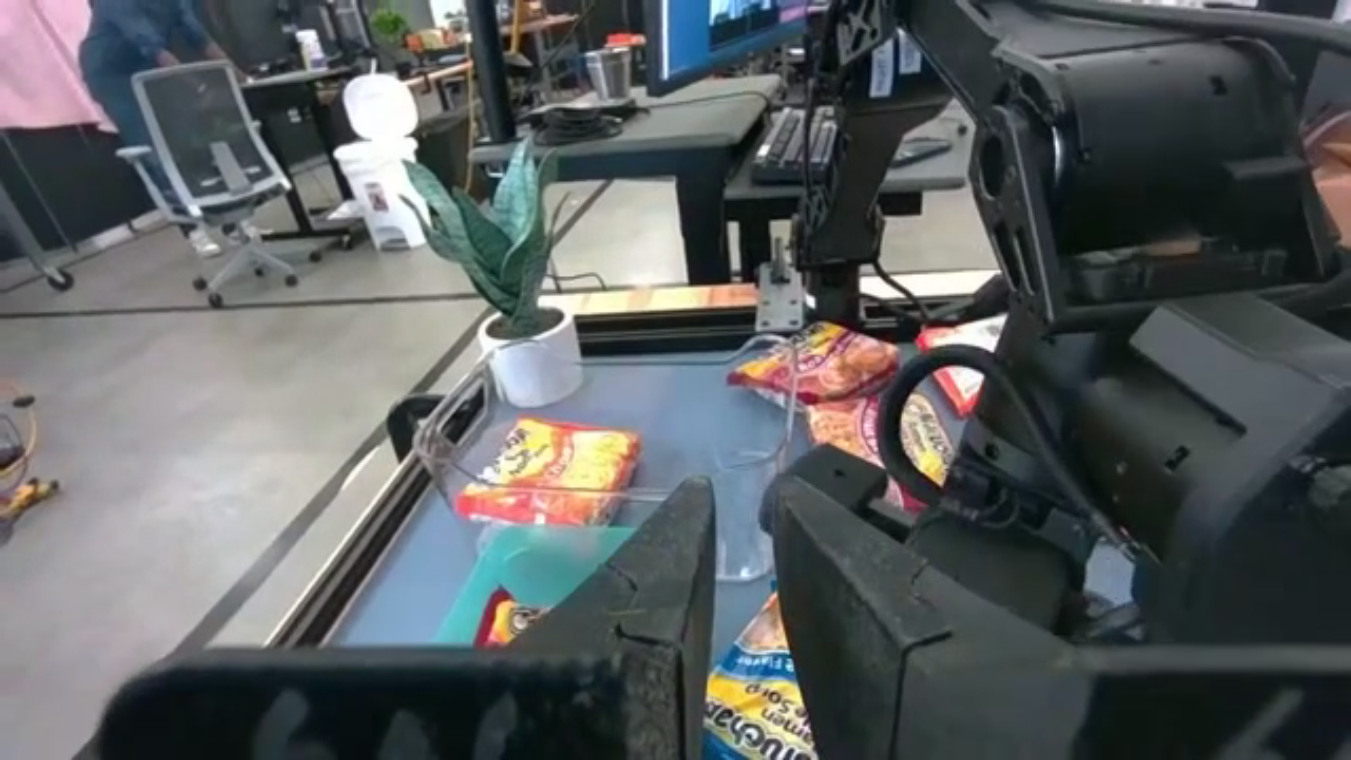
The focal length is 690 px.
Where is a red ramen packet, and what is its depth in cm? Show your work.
Pixel: (560, 454)
Opposite edges: (485, 466), (628, 482)
Size in pixels = √((628 − 485)² + (482 − 466)²) = 144 px
Physical size ≈ 10.7 cm
Depth = focal length × physical size ÷ size in pixels = 690 × 10.7 ÷ 144 = 51.3 cm
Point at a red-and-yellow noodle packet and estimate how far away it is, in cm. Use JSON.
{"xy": [841, 421], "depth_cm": 53.5}
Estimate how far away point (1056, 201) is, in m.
0.195
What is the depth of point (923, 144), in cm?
113.4
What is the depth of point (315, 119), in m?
4.054
